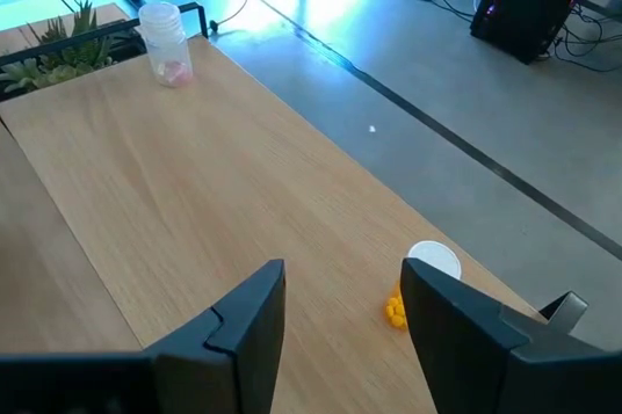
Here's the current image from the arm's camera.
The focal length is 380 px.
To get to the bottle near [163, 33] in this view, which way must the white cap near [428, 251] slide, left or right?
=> Left.
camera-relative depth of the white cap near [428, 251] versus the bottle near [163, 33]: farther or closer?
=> Closer.
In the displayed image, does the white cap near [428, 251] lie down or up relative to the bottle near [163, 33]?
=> Down.
